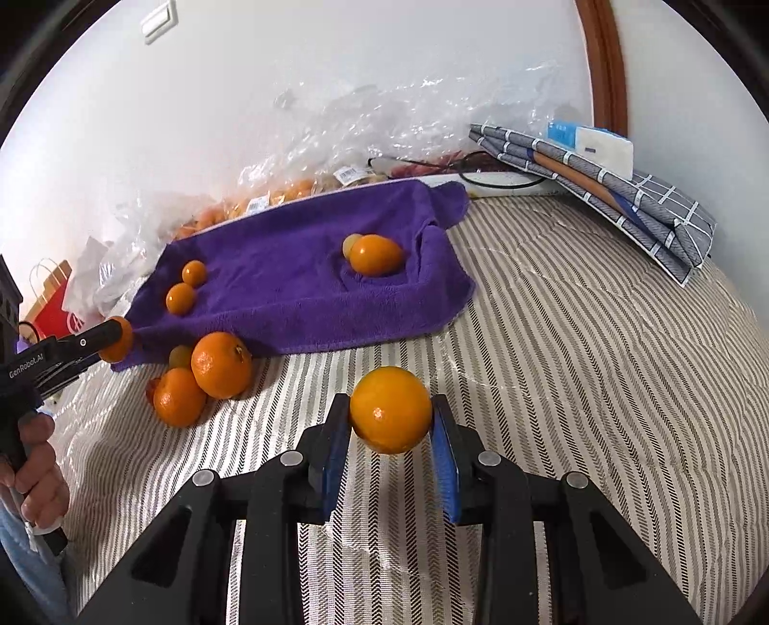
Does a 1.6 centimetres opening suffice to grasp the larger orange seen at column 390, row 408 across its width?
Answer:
Nope.
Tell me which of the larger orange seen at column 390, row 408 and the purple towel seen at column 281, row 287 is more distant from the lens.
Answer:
The purple towel.
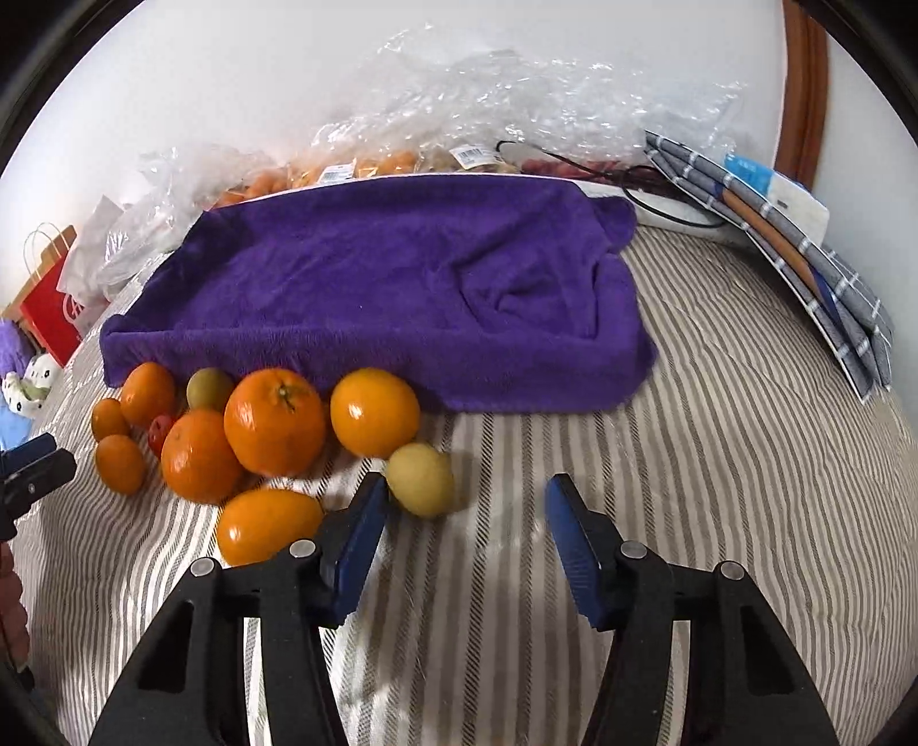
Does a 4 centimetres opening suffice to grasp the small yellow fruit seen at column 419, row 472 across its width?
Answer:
Yep.
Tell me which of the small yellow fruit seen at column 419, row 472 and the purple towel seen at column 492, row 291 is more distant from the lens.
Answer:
The purple towel.
